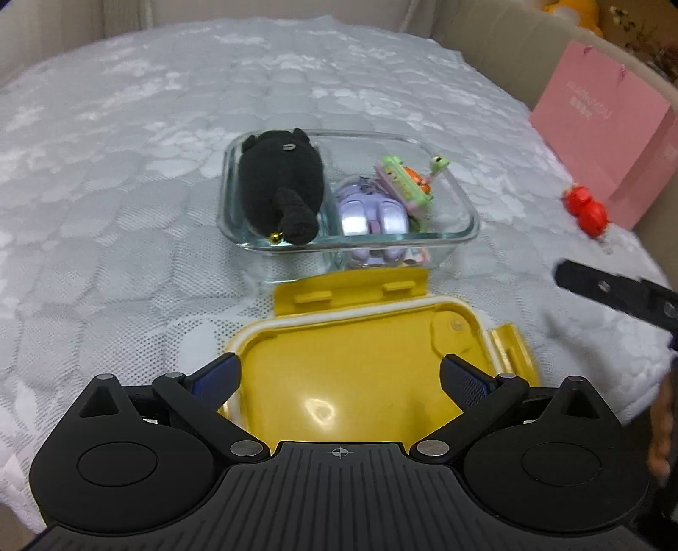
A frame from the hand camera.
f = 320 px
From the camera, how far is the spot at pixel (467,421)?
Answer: 7.1 cm
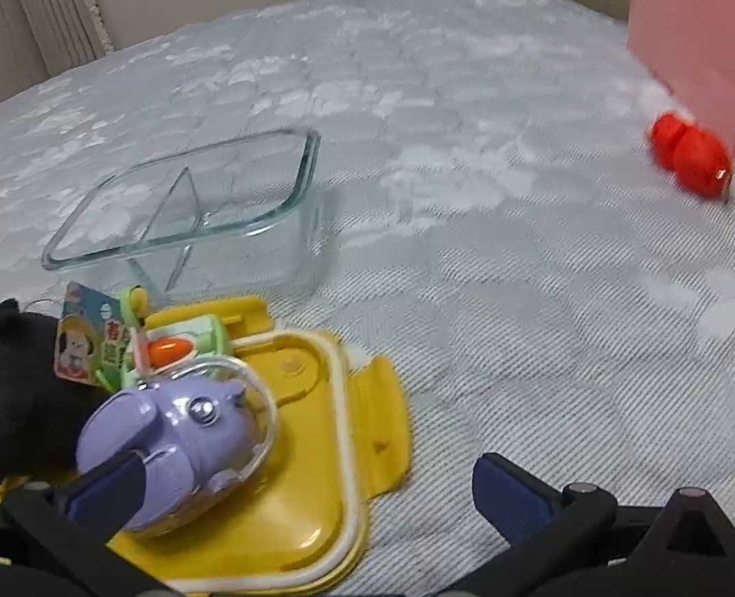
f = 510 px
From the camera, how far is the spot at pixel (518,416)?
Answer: 22.3 cm
